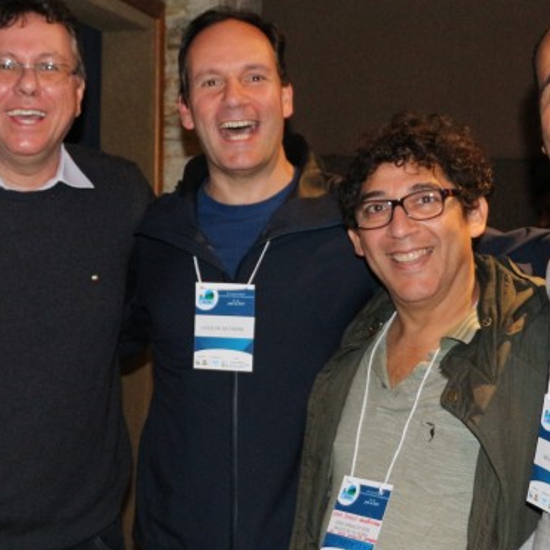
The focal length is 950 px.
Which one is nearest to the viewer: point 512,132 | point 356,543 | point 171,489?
point 356,543

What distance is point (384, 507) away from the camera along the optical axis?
71.2 inches

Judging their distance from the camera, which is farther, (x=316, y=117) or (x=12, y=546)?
(x=316, y=117)

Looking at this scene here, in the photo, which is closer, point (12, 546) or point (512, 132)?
point (12, 546)

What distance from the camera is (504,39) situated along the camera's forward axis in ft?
13.6

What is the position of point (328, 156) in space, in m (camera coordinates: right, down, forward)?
(0.23, -0.52, 4.29)

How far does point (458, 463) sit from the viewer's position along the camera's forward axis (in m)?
1.77

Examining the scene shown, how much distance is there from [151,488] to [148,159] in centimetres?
163

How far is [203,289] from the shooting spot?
2198 millimetres

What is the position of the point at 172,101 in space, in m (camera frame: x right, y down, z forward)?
(-0.39, -0.65, 3.61)

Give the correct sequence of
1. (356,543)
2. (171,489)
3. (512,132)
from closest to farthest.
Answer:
1. (356,543)
2. (171,489)
3. (512,132)

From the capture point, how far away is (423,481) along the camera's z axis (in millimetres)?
1785

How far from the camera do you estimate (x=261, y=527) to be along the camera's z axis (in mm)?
2103

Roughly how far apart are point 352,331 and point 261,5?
8.21 feet

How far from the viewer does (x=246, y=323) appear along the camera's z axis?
214 centimetres

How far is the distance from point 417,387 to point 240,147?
2.40 ft

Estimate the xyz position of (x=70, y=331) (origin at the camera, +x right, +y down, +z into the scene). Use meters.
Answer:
(-0.48, 0.13, 2.22)

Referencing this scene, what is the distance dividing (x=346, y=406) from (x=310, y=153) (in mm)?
732

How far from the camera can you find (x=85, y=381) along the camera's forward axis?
2.23m

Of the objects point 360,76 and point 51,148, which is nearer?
point 51,148

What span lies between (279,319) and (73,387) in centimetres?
51

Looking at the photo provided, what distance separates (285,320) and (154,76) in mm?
1717

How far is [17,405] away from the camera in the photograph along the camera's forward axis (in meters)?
2.12
